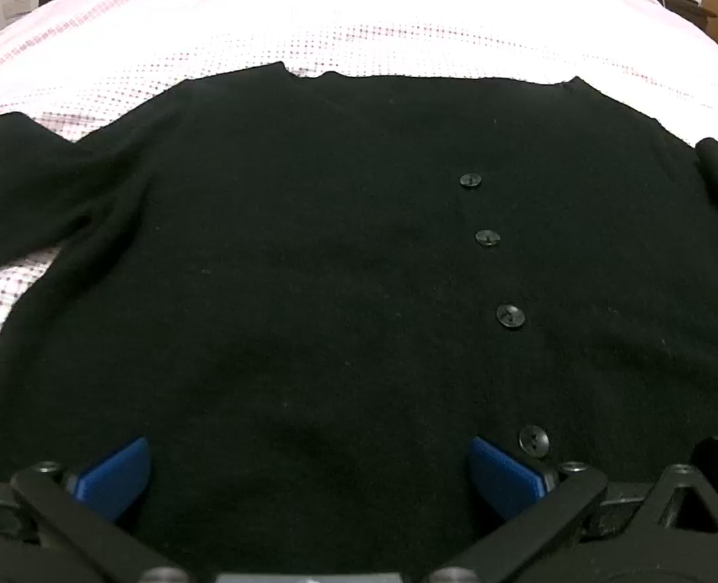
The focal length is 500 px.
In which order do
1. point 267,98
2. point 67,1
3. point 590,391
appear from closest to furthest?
point 590,391, point 267,98, point 67,1

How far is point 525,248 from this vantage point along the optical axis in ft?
0.795

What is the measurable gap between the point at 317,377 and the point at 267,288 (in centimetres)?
5.1

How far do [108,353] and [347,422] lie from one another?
0.323ft

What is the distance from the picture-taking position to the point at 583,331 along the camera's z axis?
0.672 feet

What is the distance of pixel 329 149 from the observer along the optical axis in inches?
11.65

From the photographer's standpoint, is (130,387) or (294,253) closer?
(130,387)

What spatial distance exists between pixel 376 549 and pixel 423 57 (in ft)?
1.367

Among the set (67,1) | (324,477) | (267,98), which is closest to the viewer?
(324,477)

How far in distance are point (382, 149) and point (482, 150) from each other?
66 millimetres

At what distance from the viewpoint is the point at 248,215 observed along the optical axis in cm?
24.7

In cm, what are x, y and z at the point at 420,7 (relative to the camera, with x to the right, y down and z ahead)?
(8.8, -37.4, 58.2)

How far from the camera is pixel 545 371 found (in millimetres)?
189

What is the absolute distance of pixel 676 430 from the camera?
0.171 metres

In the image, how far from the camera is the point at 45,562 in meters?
0.053

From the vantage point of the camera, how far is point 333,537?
0.138 meters

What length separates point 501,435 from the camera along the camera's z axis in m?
0.166

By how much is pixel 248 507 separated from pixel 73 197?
0.198m

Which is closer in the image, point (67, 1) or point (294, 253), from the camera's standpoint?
point (294, 253)

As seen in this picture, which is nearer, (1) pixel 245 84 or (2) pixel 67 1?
(1) pixel 245 84

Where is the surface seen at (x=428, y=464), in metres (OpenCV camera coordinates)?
(0.023, 0.056, 0.156)

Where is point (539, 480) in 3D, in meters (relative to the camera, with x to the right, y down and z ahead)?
(0.040, 0.040, 0.099)

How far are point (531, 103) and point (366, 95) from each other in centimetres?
13.2
